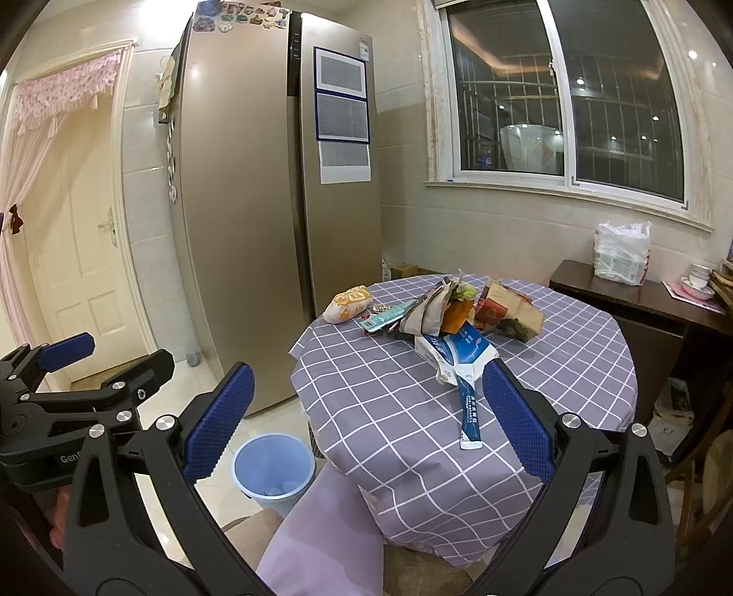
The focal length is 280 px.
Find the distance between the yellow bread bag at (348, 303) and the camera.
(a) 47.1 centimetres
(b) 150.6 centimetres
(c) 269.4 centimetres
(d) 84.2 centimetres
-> a
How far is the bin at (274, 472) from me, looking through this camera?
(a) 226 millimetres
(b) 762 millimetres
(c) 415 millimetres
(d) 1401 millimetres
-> b
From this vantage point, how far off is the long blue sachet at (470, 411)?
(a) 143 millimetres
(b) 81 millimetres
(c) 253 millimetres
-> c
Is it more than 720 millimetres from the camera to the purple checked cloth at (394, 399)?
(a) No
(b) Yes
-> a
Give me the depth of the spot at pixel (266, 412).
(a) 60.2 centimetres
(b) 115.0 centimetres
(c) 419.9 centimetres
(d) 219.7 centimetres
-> b
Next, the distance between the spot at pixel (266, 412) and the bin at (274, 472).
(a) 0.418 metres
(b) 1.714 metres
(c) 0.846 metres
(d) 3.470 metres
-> a
